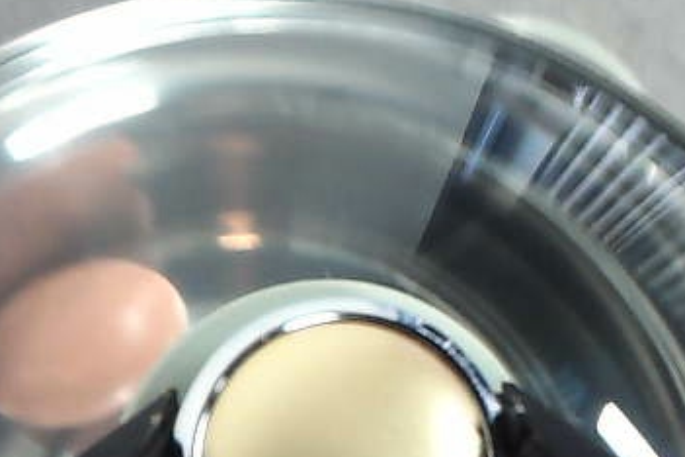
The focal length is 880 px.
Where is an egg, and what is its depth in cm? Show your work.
Pixel: (73, 342)
Edge pixels: (14, 419), (134, 262)
Size in pixels = sqrt((134 - 14)**2 + (419 - 262)**2) = 198 px
Real size ~ 5.4 cm
Depth = focal length * real size / size in pixels = 880 * 5.4 / 198 = 24.0 cm
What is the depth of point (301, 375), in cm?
11.0
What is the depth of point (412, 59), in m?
0.224
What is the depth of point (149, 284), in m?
0.242
